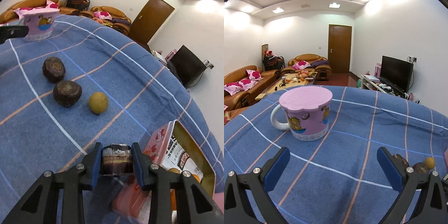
how much farther is point (65, 39) compared to point (178, 141)
No need to be exact.
5 centimetres

From the camera, how far is the small yellow fruit at pixel (98, 103)? No need to be exact.
14 centimetres

Does the pink tin box at pixel (157, 139) lie beyond 30 centimetres of the camera? Write 1 for yes and 0 for no.
0

Find the distance between point (30, 157) and the camera. No need to be exact.
8 centimetres

Does point (199, 170) fall at a range of less than 10 centimetres from the camera? Write 1 for yes and 0 for no.
0

Which is nearer to the camera, would you say: point (113, 69) or point (91, 108)?
Point (91, 108)

Not the pixel distance, the real one: how far is the pink tin box at pixel (157, 139) from the small yellow fruit at pixel (98, 103)? No need to be exact.
9 centimetres

camera to point (89, 113) distance pls
No need to be exact.
15 centimetres

